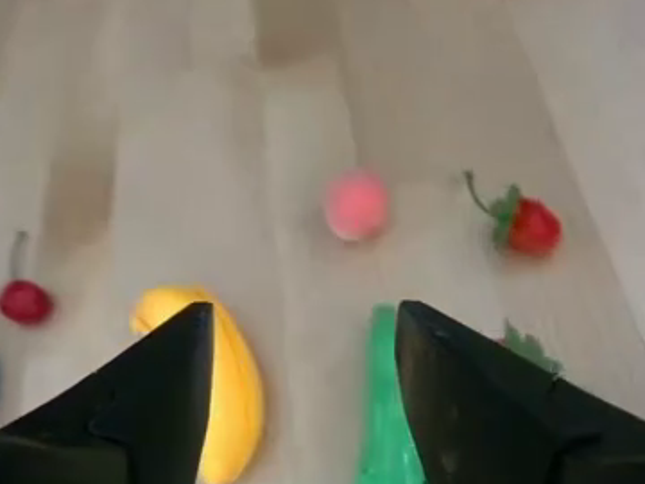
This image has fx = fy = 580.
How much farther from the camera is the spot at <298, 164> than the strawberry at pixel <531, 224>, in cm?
Roughly 5.8 cm farther from the camera.
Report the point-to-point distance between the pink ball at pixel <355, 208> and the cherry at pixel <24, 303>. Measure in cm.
The distance is about 17.5 cm.
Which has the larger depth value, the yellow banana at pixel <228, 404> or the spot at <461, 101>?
The spot at <461, 101> is further.
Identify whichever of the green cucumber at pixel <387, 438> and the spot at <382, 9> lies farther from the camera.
That would be the spot at <382, 9>.
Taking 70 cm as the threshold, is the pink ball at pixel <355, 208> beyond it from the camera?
no
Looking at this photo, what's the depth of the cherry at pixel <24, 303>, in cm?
It's roughly 28.4 cm from the lens.
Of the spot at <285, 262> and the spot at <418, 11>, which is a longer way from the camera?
That would be the spot at <418, 11>.
